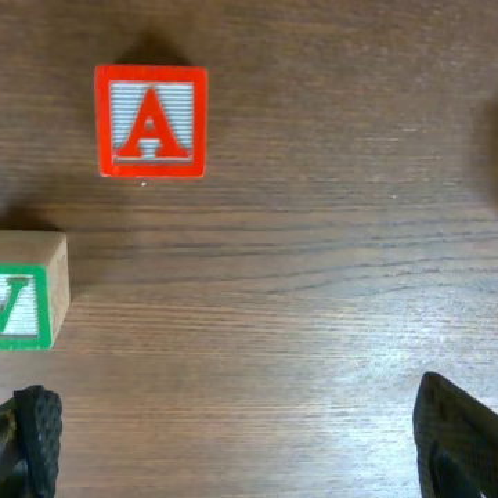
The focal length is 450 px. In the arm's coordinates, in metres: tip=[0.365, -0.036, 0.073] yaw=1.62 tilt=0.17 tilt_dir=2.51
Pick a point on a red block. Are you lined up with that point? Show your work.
Red block: at (152, 97)
Where the gripper would land: (197, 268)
Offset right in the picture ≈ -0.013 m
Offset up in the picture ≈ 0.063 m
Picture right, in the arm's axes = (cos(yaw), sin(yaw)) = (cos(1.62), sin(1.62)) = (-0.049, 0.999)
Picture up, in the arm's axes = (-sin(yaw), cos(yaw)) = (-0.999, -0.049)
Move = offset right * picture right + offset up * picture up = -0.013 * (-0.049, 0.999) + 0.063 * (-0.999, -0.049) = (-0.062, -0.016) m
New position = tip + move = (0.365, -0.036) + (-0.062, -0.016) = (0.303, -0.052) m
Length of the move = sqrt((-0.062)^2 + (-0.016)^2) = 0.064 m
Lined up (within 0.02 m)? 0.064 >= 0.02, so no
